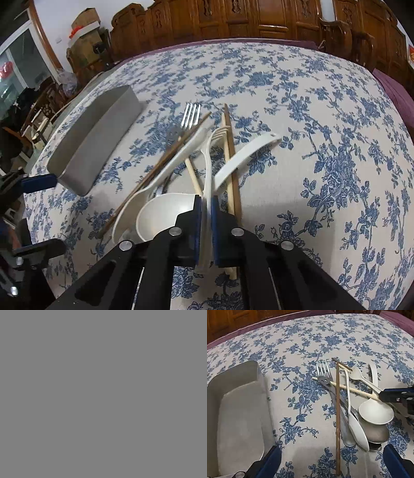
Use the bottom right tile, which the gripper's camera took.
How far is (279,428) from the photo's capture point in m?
0.21

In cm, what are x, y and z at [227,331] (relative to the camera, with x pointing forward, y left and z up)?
(100.4, 79.0, 58.9)

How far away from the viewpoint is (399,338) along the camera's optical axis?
0.40 m

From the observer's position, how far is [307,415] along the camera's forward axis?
0.713 ft

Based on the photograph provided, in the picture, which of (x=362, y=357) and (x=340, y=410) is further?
(x=362, y=357)

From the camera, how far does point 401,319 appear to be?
0.84m

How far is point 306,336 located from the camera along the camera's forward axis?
1.358ft

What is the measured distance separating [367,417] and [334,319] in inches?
19.59

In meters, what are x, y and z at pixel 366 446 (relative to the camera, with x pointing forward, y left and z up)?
(0.154, -0.071, -0.067)

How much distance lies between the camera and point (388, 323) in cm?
50.2

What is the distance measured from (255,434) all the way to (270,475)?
129mm

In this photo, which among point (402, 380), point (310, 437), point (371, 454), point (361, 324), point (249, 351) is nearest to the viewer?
point (371, 454)

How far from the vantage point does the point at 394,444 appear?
0.541 feet

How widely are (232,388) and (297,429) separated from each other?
0.628ft

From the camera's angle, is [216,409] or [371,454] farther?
[216,409]

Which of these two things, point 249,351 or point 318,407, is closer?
point 318,407

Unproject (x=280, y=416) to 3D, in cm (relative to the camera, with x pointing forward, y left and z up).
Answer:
(22.2, 5.0, -3.6)

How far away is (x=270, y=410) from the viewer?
232mm

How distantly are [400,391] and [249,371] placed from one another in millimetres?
277

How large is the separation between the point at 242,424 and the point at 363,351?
0.33 m

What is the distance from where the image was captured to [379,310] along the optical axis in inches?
25.44

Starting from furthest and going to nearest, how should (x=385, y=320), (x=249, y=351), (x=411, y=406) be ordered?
(x=385, y=320), (x=249, y=351), (x=411, y=406)

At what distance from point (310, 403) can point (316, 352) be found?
0.542 ft
